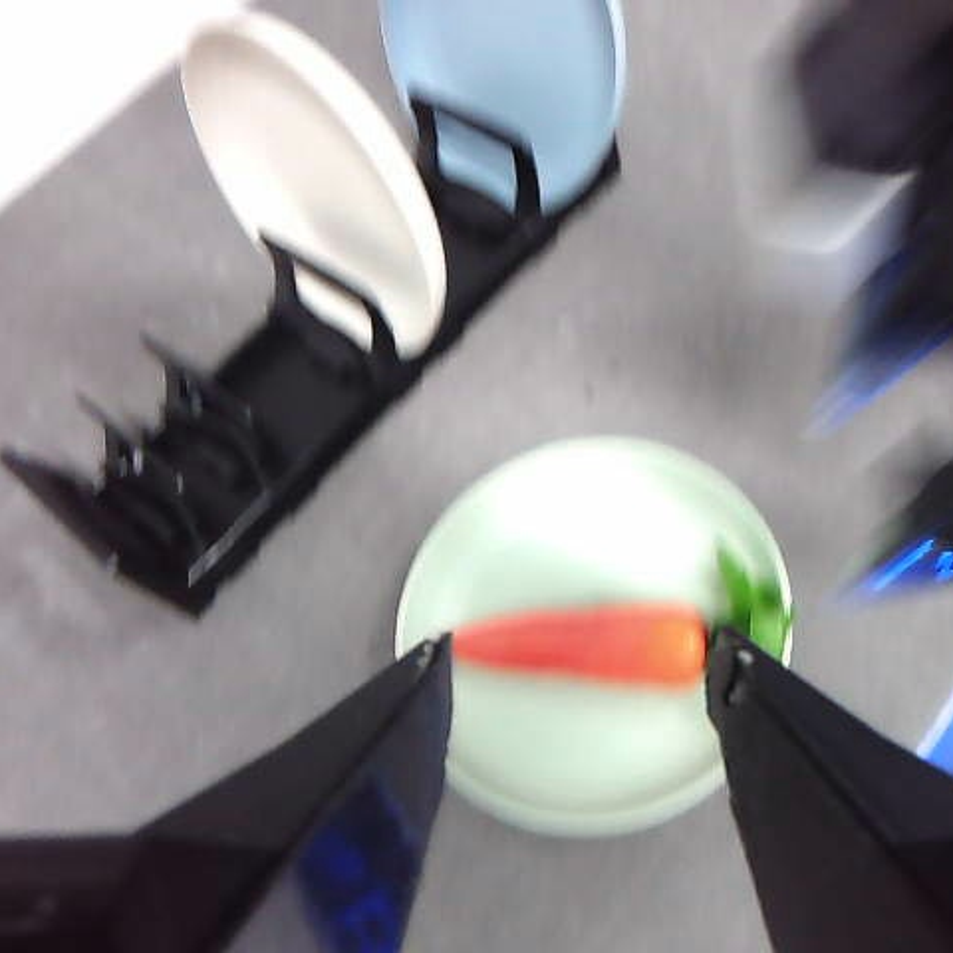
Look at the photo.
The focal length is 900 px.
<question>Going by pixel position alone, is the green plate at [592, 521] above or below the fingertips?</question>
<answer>The green plate at [592, 521] appears above the fingertips in the picture.</answer>
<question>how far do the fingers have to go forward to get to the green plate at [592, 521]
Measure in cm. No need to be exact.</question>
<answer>Approx. 35 centimeters.</answer>
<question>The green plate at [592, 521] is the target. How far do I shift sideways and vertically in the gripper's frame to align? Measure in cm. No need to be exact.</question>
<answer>1 centimeter to the right, 13 centimeters down.</answer>
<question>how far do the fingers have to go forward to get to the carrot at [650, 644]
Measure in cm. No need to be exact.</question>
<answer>Approx. 26 centimeters.</answer>
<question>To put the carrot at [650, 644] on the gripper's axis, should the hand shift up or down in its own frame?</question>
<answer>Move the gripper down.</answer>
